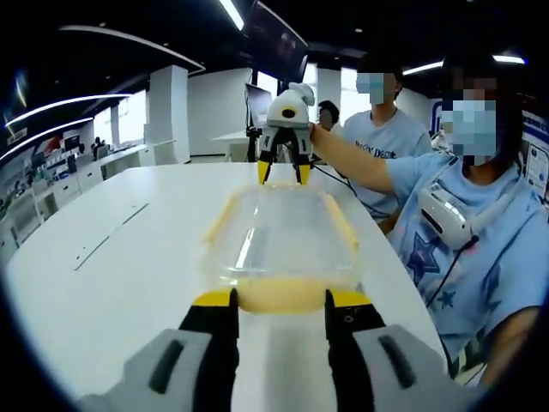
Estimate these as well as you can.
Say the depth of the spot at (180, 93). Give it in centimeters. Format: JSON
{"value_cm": 330.5}
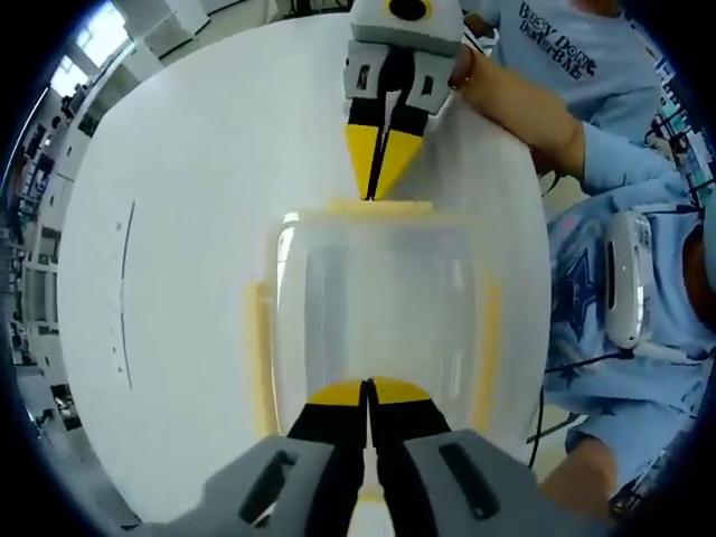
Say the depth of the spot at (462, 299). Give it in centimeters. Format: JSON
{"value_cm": 19.9}
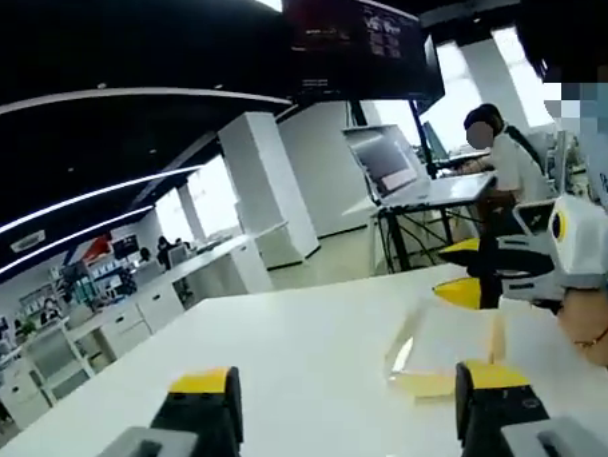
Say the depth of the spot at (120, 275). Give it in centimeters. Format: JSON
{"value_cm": 265.9}
